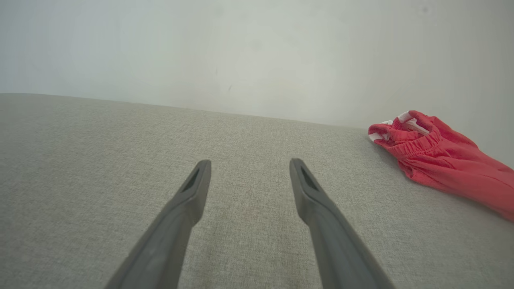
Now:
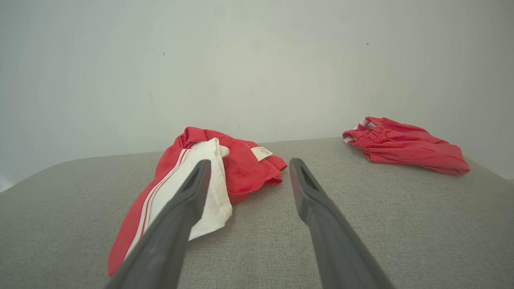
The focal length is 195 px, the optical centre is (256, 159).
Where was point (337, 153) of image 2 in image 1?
[360, 154]
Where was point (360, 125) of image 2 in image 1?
[396, 120]
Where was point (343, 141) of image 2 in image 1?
[366, 137]
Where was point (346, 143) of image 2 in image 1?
[371, 142]
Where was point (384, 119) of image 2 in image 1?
[434, 118]
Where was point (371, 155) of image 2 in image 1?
[413, 171]
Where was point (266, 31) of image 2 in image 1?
out of view
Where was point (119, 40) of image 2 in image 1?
out of view
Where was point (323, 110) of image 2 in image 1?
[342, 89]
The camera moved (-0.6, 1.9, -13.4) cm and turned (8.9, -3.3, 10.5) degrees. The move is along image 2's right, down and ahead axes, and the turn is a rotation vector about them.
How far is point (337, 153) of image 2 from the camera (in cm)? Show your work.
Same point in image 1: (360, 154)
Lens distortion: small
With the camera's turn undone = (360, 154) rotated by (-8.9, 3.3, -10.5) degrees = (375, 164)
Disparity in x = 375 - 337 = 38 px
Pixels from centre = 375 - 256 = 119 px
Depth = (focal length * move right - pixels from centre * move ahead) / disparity = (195 * (-0.6) - 119 * (-13.4)) / 38 = (-117 - (-1594.6)) / 38 = 1477.6 / 38 = 38.9 cm
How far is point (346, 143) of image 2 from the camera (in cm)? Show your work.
Same point in image 1: (371, 142)
Lens distortion: small
With the camera's turn undone = (371, 142) rotated by (-8.9, 3.3, -10.5) degrees = (383, 150)
Disparity in x = 383 - 346 = 37 px
Pixels from centre = 383 - 256 = 127 px
Depth = (focal length * move right - pixels from centre * move ahead) / disparity = (195 * (-0.6) - 127 * (-13.4)) / 37 = (-117 - (-1701.8)) / 37 = 1584.8 / 37 = 42.8 cm
